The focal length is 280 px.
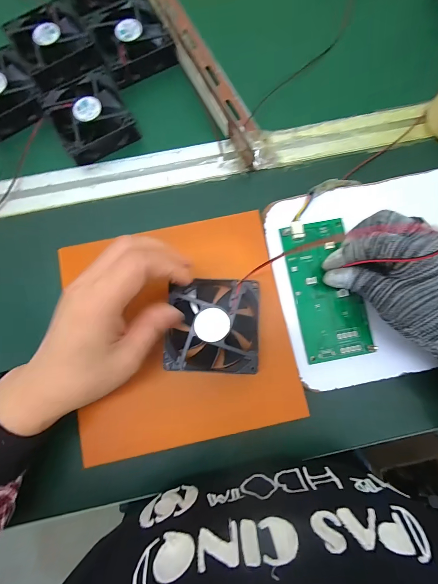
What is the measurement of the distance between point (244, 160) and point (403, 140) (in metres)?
0.19

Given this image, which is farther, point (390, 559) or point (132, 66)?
point (132, 66)

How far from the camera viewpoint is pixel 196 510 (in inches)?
7.98

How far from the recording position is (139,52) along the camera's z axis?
321 mm

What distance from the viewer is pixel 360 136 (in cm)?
32.5

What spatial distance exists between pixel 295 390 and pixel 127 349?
0.513 feet

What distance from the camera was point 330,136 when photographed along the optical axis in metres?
0.32

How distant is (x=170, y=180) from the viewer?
1.030ft

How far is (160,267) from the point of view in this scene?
0.622 ft

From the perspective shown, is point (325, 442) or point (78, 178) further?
point (78, 178)

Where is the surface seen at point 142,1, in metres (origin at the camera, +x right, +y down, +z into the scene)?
(-0.088, -0.337, 0.330)

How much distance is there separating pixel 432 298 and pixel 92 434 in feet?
0.96

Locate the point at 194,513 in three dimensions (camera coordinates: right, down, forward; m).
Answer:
(-0.017, 0.156, 0.201)

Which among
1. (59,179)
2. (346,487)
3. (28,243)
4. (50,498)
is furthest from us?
(28,243)

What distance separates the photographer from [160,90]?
350mm

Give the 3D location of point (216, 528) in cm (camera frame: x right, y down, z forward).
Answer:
(-0.2, 15.5, 18.6)

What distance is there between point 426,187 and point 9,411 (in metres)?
0.41

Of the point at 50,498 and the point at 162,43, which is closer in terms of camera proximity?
the point at 50,498

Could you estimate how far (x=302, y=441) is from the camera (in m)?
0.29

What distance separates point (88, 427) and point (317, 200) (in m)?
0.30

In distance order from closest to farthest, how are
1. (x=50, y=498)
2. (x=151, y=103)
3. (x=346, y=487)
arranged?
(x=346, y=487)
(x=50, y=498)
(x=151, y=103)

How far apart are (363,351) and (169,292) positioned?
0.19 m

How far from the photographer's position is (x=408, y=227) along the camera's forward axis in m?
0.23
